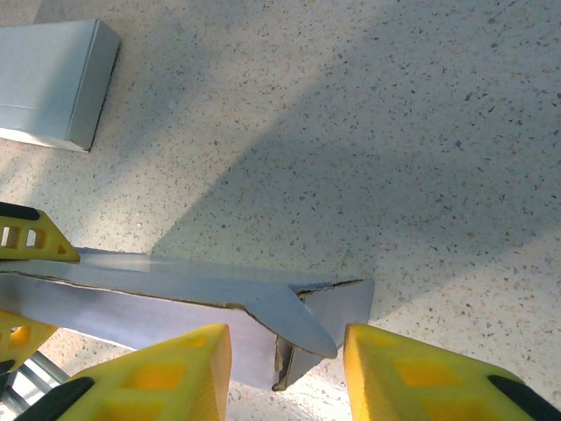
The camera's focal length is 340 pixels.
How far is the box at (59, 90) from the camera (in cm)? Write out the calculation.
Real span ≈ 13.9 cm
Edges: (59, 23), (59, 146)
Span in the image = 146 − 23 = 123 px
Depth = focal length × real span ÷ span in the image = 340 × 13.9 ÷ 123 = 38.4 cm
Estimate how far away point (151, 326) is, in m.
0.13
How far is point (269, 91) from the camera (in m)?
0.28
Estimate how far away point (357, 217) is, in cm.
23.8
